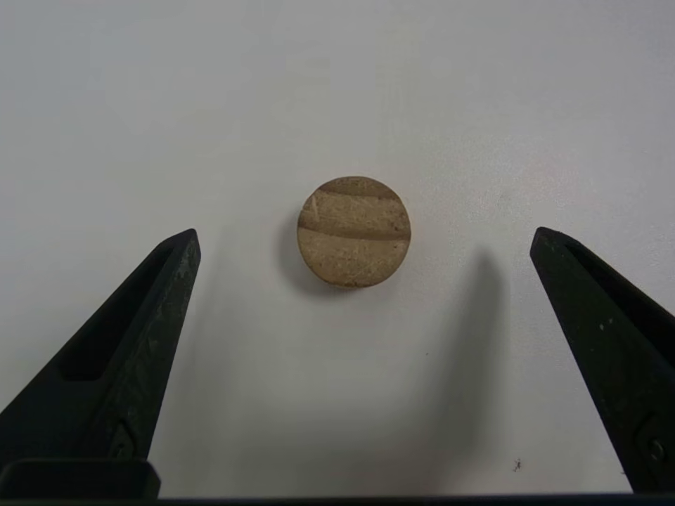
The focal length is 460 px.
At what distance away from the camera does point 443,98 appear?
153mm

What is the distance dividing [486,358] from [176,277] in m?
0.099

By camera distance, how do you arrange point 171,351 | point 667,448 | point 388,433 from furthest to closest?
1. point 388,433
2. point 171,351
3. point 667,448

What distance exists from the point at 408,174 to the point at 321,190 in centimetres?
3.6

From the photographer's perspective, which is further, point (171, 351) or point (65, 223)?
point (65, 223)

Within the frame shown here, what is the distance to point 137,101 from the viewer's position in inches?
6.12

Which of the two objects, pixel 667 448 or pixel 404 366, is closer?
pixel 667 448

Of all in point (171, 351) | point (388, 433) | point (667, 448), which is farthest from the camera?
point (388, 433)

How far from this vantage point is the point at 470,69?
154 mm

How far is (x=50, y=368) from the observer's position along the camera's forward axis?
0.246 ft

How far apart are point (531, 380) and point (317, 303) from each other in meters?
0.073

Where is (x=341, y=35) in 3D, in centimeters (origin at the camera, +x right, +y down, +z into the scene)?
(0.1, -7.5, 15.6)

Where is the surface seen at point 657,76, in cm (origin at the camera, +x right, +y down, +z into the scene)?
(10.7, -5.9, 15.3)

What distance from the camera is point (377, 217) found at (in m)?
0.129

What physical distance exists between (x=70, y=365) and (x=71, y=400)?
0.034 ft

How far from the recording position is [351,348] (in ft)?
0.481

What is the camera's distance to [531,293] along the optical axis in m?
0.147

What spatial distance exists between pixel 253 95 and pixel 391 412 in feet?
0.376

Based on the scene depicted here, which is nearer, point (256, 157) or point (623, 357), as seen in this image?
point (623, 357)

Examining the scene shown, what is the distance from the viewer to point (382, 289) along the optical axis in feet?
0.486

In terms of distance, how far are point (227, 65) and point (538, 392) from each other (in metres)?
0.149

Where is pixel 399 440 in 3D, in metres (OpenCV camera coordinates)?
(0.020, 0.059, 0.143)

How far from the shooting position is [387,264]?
5.03 inches
